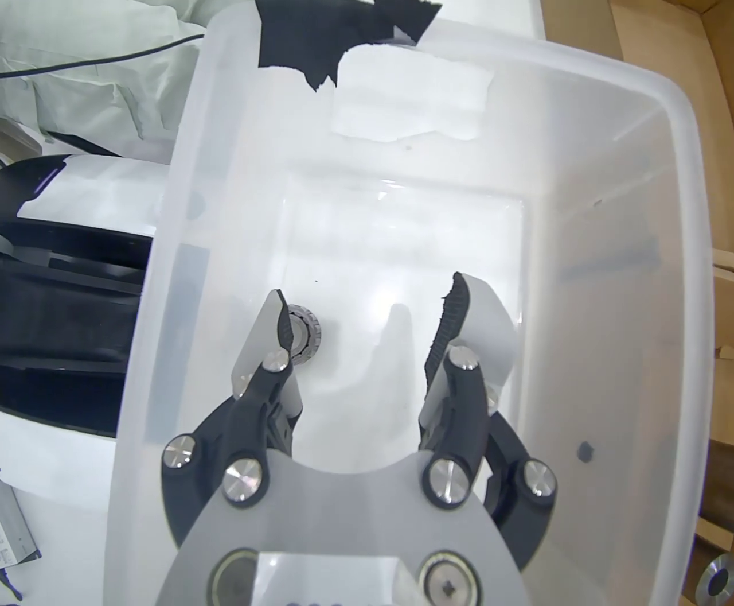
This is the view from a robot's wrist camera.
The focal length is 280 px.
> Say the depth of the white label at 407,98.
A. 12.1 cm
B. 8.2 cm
A. 12.1 cm
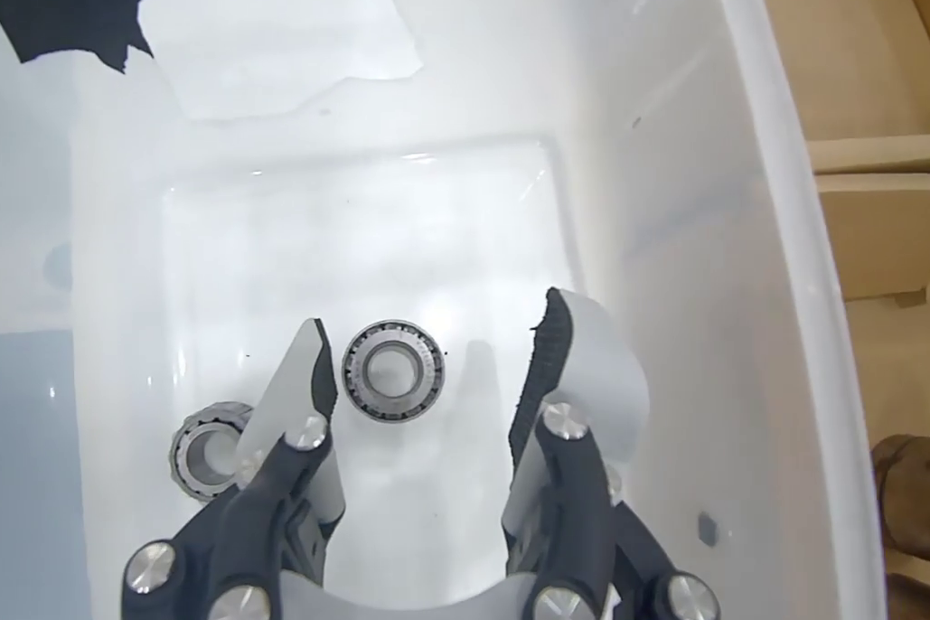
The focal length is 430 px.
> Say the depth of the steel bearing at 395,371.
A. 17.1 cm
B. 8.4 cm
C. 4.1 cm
A. 17.1 cm
